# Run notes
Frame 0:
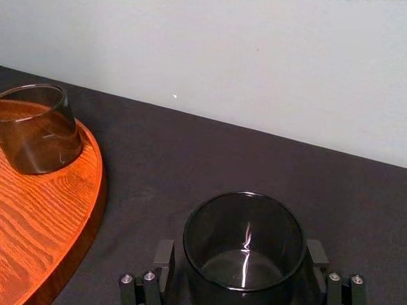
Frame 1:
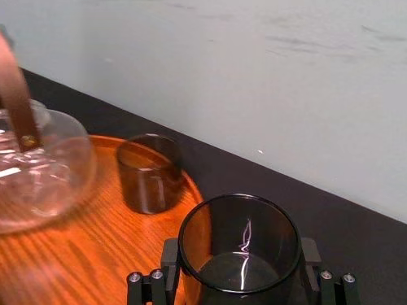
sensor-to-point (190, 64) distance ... 43.8cm
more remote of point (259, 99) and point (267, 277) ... Point (259, 99)
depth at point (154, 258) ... 28.7cm
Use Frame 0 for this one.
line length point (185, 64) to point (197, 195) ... 16.3cm
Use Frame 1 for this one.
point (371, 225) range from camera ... 32.7cm
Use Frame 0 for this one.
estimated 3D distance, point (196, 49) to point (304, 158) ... 16.2cm
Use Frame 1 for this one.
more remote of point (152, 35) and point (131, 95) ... Point (131, 95)
